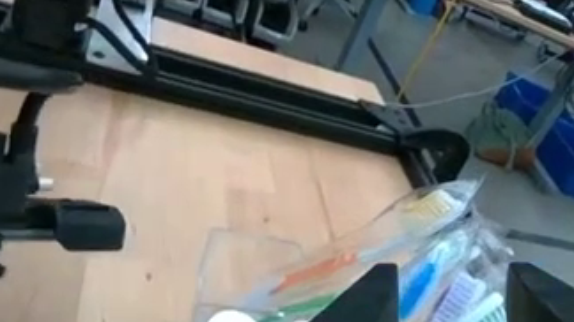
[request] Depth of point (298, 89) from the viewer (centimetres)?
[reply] I'd estimate 64.4 cm.
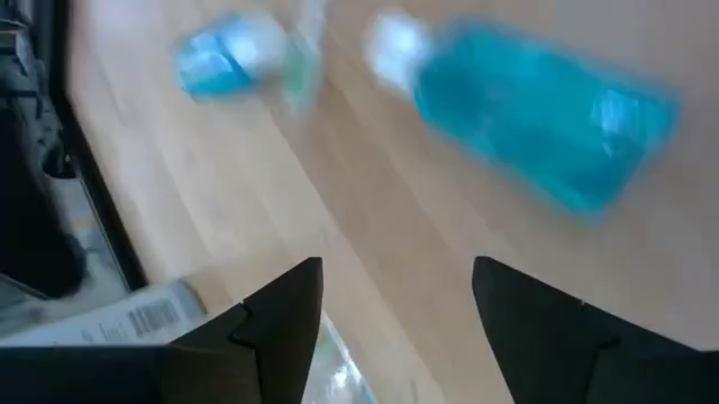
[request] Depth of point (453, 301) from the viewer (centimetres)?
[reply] I'd estimate 14.9 cm.
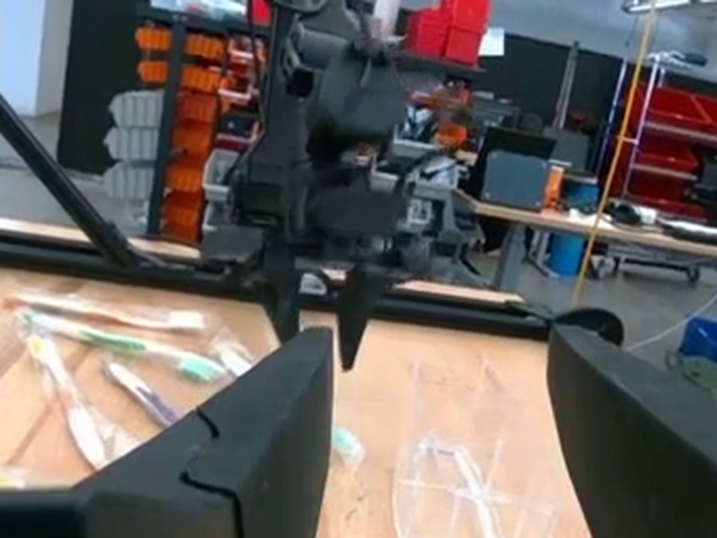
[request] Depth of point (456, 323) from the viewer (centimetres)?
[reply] I'd estimate 79.8 cm.
